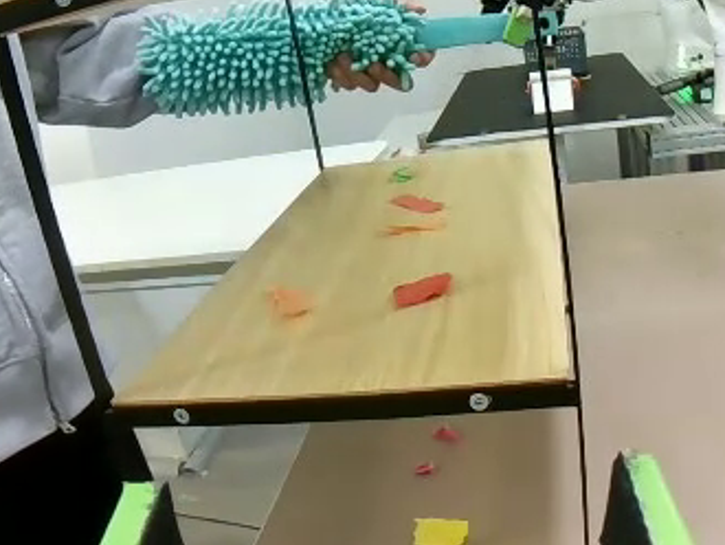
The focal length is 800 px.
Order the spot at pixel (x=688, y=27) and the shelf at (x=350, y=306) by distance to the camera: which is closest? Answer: shelf at (x=350, y=306)
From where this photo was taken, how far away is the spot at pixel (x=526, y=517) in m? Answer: 0.460
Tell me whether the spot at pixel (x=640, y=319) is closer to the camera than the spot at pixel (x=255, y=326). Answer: No.
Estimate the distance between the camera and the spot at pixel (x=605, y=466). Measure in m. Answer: 0.489
